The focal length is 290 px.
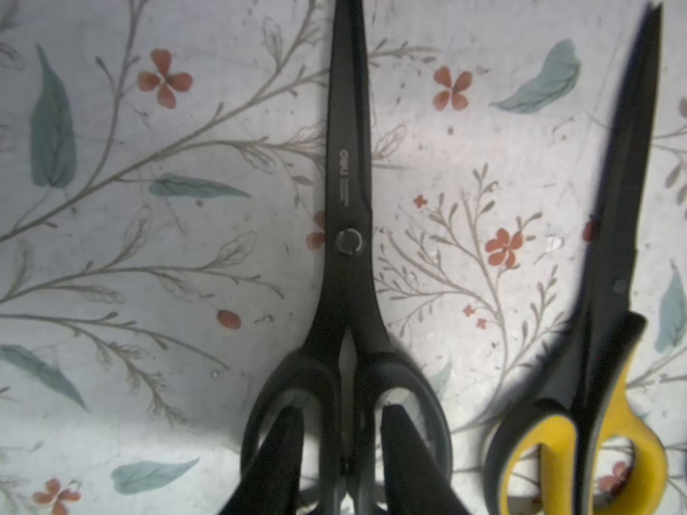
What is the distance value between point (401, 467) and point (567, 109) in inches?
4.21

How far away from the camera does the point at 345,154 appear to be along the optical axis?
0.085m

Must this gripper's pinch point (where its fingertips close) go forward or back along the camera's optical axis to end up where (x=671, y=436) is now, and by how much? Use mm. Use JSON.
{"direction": "forward", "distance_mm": 19}

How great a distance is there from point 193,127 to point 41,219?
54 mm

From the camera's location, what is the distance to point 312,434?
0.099 meters

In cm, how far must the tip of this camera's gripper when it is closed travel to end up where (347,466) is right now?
1.7

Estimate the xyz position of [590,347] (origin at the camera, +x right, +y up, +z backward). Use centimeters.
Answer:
(8.2, -2.8, -9.7)

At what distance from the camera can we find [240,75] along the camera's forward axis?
83 mm

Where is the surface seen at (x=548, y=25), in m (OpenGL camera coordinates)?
(0.060, 0.063, -0.085)

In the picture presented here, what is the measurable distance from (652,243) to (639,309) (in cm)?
2.2

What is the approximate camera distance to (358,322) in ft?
0.305

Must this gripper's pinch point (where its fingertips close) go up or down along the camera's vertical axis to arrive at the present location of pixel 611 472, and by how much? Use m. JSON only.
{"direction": "down", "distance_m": 0.029}

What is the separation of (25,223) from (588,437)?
7.61 inches

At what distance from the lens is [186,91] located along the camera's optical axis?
0.082 metres

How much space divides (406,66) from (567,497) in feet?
0.486

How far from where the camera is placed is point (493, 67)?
8.6 cm

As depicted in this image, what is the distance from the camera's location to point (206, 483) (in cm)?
10.5

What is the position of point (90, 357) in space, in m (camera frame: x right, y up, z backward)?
(-0.084, -0.031, -0.094)

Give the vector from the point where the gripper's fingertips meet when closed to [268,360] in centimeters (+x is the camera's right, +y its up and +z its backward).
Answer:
(-2.4, 1.7, -0.3)

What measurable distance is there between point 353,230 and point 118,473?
117 mm

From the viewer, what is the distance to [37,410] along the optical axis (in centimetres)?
9.7

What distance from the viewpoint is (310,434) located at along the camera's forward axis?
3.89 inches
